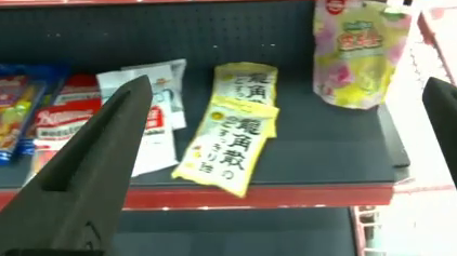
Q1. The pale yellow packet — how wide is it in reality?
A1. 12.2 centimetres.

Q2. What's the 3D distance the pale yellow packet to the yellow-green pouch?
A2. 25.6 centimetres.

Q3. How far is the yellow-green pouch from where the picture was taken?
A3. 64.5 centimetres.

Q4. Looking at this photo, what's the depth of the pale yellow packet?
A4. 65.3 centimetres.

